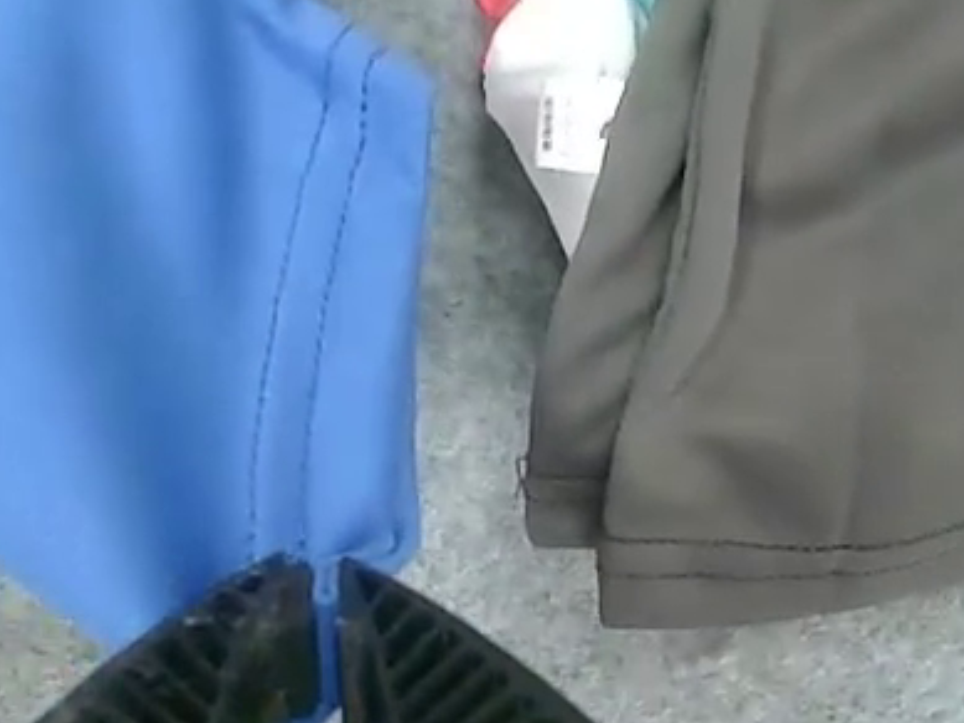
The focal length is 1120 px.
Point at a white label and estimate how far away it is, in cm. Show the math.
Position in the image: (576, 102)
Edges: (571, 172), (583, 79)
Size in the image = sqrt((583 - 571)^2 + (172 - 79)^2) = 94 px
True size ≈ 1.5 cm
Distance from the camera = focal length * true size / size in the image = 1120 * 1.5 / 94 = 17.9 cm
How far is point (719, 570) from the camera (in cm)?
19.3
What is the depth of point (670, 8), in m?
0.164
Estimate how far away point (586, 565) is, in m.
0.270
